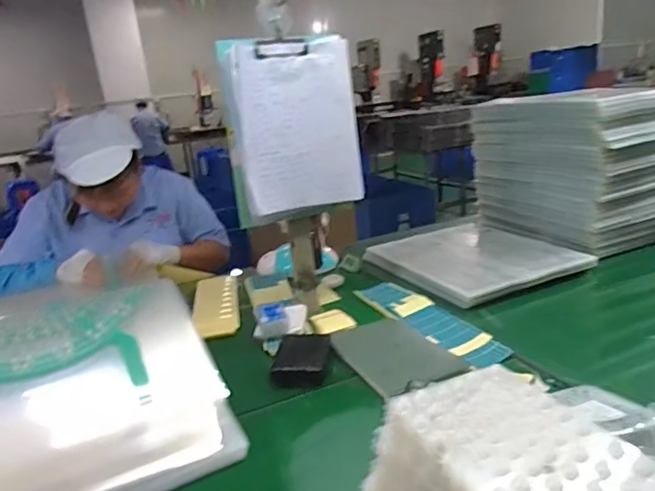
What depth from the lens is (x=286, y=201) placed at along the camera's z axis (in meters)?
0.902

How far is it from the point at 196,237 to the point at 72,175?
37.9 centimetres

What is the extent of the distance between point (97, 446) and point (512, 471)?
45.6 centimetres

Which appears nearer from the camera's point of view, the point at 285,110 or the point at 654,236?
the point at 285,110

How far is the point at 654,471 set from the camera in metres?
0.342

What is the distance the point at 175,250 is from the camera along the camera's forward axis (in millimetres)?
1298

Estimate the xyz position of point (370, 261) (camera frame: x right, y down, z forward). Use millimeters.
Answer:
(100, 38, 1198)

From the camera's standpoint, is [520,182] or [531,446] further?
[520,182]

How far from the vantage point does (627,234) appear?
1084 millimetres

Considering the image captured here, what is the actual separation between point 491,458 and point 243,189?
0.621m

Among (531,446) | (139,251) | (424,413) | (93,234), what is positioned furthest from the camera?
(93,234)

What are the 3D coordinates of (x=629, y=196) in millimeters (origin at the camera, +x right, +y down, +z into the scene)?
(620, -101, 1063)

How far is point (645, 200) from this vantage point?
108.1 centimetres

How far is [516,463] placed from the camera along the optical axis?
0.361 meters

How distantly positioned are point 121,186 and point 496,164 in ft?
3.014

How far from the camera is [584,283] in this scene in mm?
1024

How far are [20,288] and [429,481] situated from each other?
1228 mm

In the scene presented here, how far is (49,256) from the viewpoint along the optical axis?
129.8cm

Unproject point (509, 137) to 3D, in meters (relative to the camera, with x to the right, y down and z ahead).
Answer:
(0.440, -0.261, 1.245)

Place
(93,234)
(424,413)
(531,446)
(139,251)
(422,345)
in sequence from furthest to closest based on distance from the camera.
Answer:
(93,234) > (139,251) > (422,345) > (424,413) > (531,446)

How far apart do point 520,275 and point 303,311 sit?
16.09 inches

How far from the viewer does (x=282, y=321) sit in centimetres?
89.1
